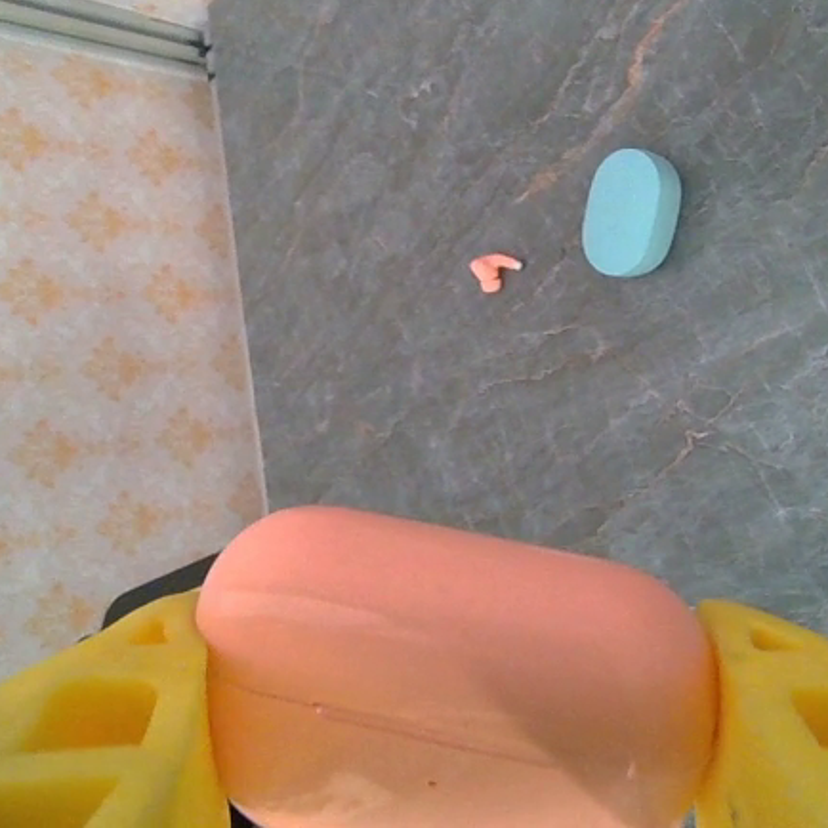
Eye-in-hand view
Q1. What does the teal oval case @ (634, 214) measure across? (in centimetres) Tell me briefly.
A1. Measured across, the teal oval case @ (634, 214) comes to 4.5 cm.

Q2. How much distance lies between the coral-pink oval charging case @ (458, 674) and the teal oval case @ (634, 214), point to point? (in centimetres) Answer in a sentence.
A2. The distance separating the coral-pink oval charging case @ (458, 674) and the teal oval case @ (634, 214) is roughly 29.9 cm.

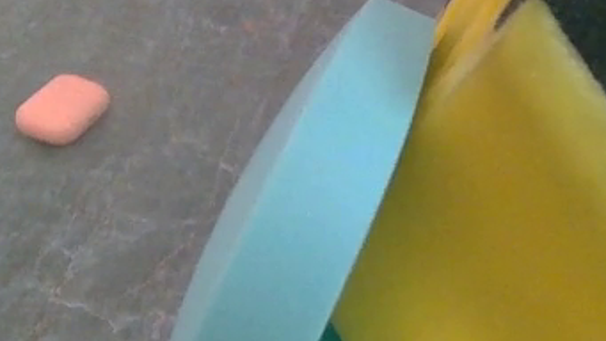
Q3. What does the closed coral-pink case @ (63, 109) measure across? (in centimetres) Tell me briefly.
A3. Measured across, the closed coral-pink case @ (63, 109) comes to 6.0 cm.

